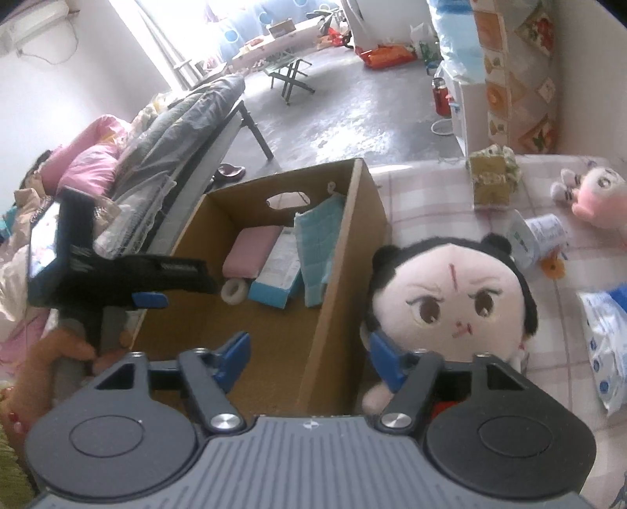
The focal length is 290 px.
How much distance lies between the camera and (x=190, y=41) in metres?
2.48

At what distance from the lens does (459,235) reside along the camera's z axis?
13.82 inches

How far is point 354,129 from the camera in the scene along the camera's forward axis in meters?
1.38

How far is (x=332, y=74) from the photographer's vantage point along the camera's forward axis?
6.588 ft

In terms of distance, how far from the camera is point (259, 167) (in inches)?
59.70

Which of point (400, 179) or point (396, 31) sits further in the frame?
point (396, 31)

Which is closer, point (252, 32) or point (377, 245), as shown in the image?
point (377, 245)

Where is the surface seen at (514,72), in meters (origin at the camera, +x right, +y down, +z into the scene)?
(0.439, -0.422, 0.414)

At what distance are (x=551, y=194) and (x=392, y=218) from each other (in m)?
0.25

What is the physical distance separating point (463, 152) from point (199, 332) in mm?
1087

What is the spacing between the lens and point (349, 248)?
0.28 metres

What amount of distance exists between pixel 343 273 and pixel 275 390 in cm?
18.4

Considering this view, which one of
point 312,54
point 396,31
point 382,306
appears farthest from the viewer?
point 312,54

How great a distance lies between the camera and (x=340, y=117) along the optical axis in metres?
1.52

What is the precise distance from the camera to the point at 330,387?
9.37 inches

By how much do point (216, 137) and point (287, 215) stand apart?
0.89 meters

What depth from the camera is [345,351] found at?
26.6 centimetres

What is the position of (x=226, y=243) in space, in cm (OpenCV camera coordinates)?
(-15.3, -4.1, 50.6)

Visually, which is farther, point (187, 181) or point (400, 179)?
point (187, 181)

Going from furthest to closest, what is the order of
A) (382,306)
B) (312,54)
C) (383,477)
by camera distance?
1. (312,54)
2. (382,306)
3. (383,477)

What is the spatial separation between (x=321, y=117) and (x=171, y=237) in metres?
1.18

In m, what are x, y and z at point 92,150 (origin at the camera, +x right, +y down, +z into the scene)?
(-0.842, -0.445, 0.823)

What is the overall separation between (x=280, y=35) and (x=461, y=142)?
1.84 meters
